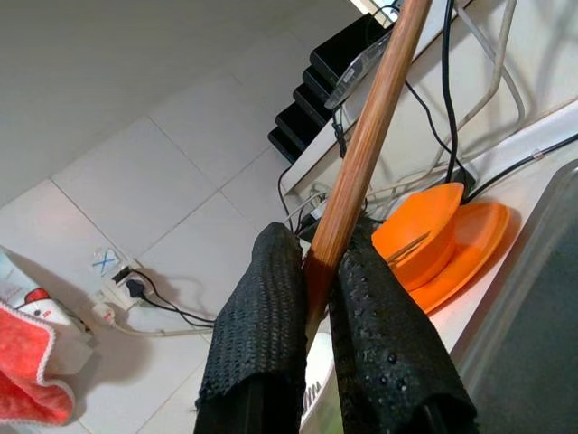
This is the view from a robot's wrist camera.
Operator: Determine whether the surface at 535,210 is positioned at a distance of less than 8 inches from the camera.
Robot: no
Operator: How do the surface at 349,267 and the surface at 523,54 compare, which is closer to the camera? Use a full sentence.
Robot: When the surface at 349,267 and the surface at 523,54 are compared by distance to the camera, the closer is the surface at 349,267.
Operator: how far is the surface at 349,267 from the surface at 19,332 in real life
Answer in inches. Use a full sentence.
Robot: The Euclidean distance from the surface at 19,332 to the surface at 349,267 measures 32.9 inches.
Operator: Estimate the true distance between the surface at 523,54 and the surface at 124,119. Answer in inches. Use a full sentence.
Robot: Going straight from the surface at 523,54 to the surface at 124,119 covers 32.9 inches.
